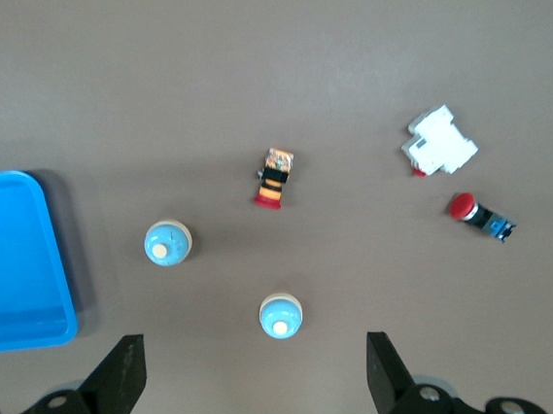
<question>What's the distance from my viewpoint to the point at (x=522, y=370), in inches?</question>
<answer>Approx. 22.5 in</answer>
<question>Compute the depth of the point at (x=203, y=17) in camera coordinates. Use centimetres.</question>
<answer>Approx. 47.4 cm</answer>
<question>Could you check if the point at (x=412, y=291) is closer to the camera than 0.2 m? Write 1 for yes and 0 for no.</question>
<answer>0</answer>
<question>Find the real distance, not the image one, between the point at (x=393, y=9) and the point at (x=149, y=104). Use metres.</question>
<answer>Approx. 0.337 m</answer>
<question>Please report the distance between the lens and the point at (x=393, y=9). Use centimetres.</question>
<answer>Approx. 46.2 cm</answer>
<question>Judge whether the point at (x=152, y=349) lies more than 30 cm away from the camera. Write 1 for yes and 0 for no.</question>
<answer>1</answer>
